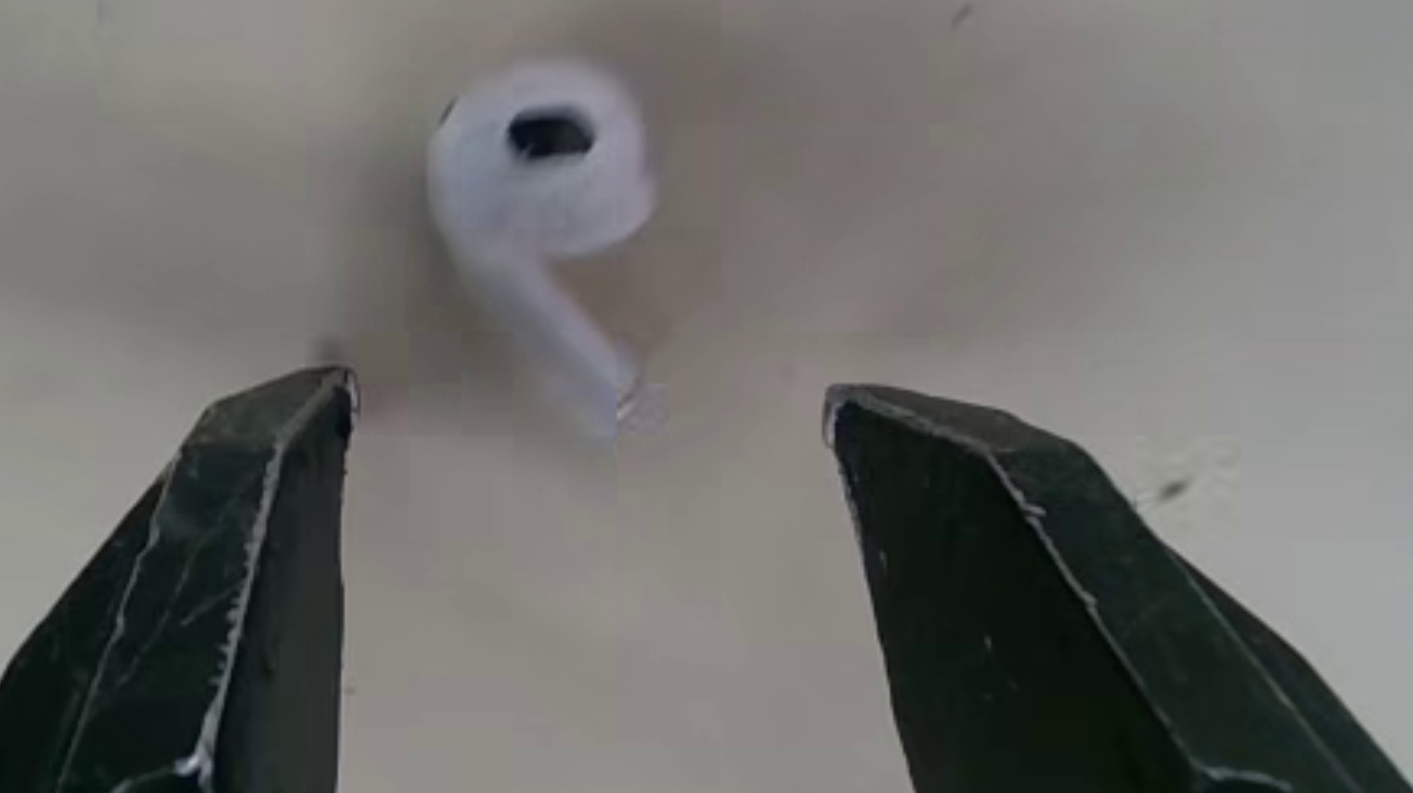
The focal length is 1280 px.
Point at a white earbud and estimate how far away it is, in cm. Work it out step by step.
Position in the image: (537, 173)
Edge pixels: (540, 63), (545, 378)
Apparent size = √((545 − 540)² + (378 − 63)²) = 315 px
Real size ≈ 2.5 cm
Distance = focal length × real size ÷ apparent size = 1280 × 2.5 ÷ 315 = 10.2 cm
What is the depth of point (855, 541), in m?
0.105
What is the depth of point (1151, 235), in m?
0.106
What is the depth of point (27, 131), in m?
0.097
